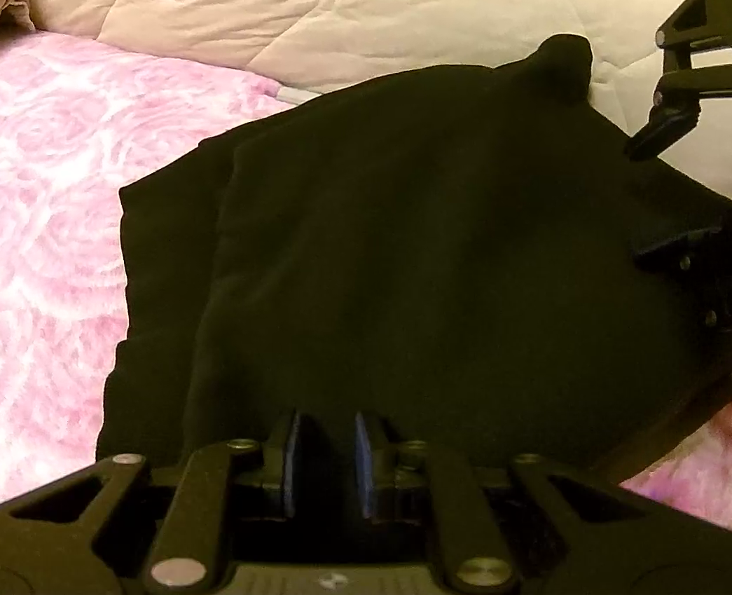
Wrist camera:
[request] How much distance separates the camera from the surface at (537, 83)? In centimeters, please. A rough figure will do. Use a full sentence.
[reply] Seen from the camera, the surface at (537, 83) lies at a depth of 30 centimeters.
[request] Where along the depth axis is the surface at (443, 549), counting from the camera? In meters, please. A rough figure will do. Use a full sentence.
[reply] From the lens, the surface at (443, 549) is about 0.06 meters away.
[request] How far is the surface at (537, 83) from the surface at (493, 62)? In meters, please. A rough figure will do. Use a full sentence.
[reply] The surface at (493, 62) lies at a distance from the surface at (537, 83) of about 0.07 meters.
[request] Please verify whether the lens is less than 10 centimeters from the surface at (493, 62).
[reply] no
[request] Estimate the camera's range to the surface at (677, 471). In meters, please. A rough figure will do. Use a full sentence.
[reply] Relative to the camera, the surface at (677, 471) sits at a depth of 0.26 meters.
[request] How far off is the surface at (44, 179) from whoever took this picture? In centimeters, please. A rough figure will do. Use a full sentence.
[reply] From where the picture was taken, the surface at (44, 179) is about 36 centimeters away.
